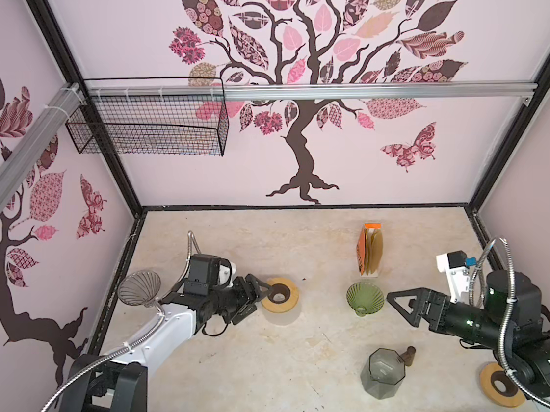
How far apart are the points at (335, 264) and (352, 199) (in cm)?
28.7
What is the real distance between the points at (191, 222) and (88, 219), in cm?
30.7
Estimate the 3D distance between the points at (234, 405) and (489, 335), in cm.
57.3
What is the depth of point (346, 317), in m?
0.966
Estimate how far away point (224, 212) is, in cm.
122.9
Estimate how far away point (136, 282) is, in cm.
96.7
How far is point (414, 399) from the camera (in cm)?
83.8
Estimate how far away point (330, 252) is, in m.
1.116
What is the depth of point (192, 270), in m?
0.704
